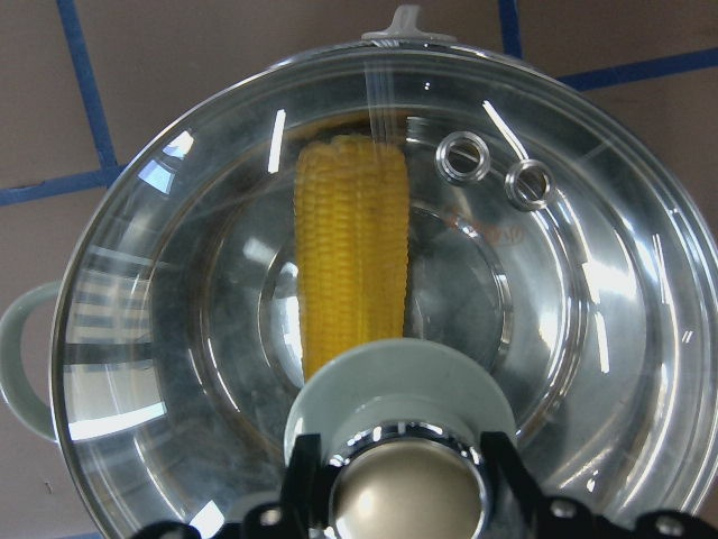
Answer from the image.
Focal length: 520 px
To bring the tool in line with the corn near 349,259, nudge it left.
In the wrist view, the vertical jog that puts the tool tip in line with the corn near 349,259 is 5.7 centimeters up.
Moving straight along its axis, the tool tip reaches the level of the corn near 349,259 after 6.4 centimeters.
